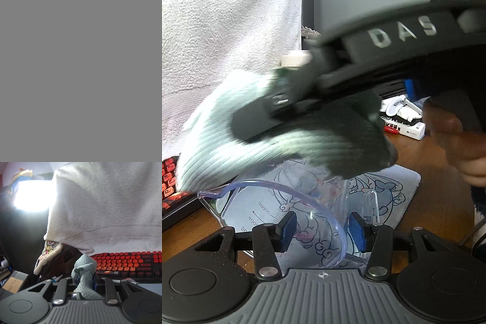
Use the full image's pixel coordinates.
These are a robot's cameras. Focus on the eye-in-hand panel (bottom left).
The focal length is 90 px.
Is the distance from the camera to the red keyboard at 130,265 greater than the distance to the white towel at 111,205?
(a) Yes
(b) No
-> (b) No
Depth of the pale green cloth at 85,268 from the viewer?
(a) 5in
(b) 1in
(c) 8in
(d) 3in
-> (a) 5in
Q: distance between the surface at 61,317 and the red keyboard at 130,265?
(a) 15in
(b) 4in
(c) 10in
(d) 7in
-> (c) 10in
How much is the distance from the white towel at 111,205 to the surface at 85,227?
(a) 5in
(b) 8in
(c) 3in
-> (a) 5in
depth from camera for the surface at 48,181
(a) 18in
(b) 9in
-> (a) 18in
Depth-wise, the surface at 61,317 or the surface at 131,198: which comes first?
(a) the surface at 61,317
(b) the surface at 131,198
-> (a) the surface at 61,317
